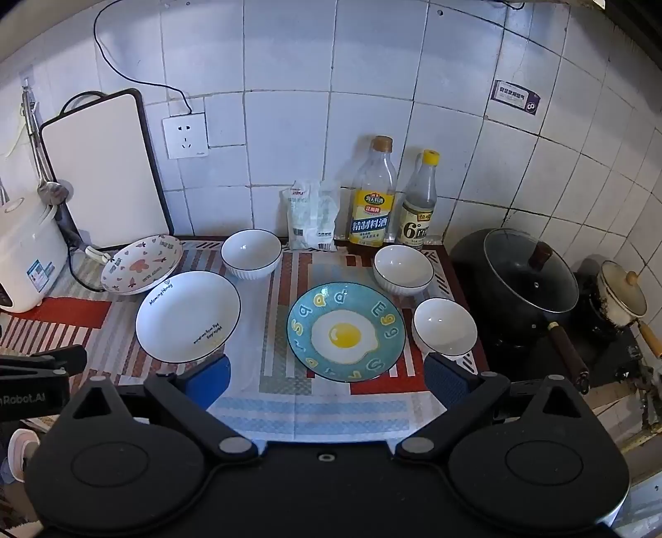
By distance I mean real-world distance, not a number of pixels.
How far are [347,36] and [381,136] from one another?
198 millimetres

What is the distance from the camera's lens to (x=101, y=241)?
0.62 m

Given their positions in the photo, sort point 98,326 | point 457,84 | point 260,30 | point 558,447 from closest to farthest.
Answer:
point 558,447, point 260,30, point 457,84, point 98,326

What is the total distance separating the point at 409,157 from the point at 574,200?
499 mm

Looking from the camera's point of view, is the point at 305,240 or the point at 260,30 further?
the point at 305,240

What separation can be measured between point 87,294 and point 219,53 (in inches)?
22.36

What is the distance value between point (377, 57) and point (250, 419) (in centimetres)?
61.9

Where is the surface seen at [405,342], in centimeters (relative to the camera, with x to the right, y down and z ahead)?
(13.1, 9.1, 49.3)

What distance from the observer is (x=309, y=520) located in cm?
3.9

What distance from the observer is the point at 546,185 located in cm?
58.0

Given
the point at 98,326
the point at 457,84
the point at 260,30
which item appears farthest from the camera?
the point at 98,326

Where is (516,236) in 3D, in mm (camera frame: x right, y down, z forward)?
(450, -120, 622)

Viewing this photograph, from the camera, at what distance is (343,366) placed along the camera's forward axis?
488mm

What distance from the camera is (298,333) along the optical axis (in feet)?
1.67

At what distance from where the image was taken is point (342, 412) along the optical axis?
1.436ft

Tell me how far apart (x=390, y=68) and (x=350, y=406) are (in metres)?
0.56

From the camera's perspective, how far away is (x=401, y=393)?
1.521 ft

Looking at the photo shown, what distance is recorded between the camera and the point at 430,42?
38.0cm

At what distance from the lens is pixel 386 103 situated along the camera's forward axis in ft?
1.57

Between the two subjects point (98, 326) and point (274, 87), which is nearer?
point (274, 87)

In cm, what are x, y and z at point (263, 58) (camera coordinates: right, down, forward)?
(-10.5, -38.7, 40.8)

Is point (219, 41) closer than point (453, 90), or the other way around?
point (219, 41)

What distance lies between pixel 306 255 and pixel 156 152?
1.296ft
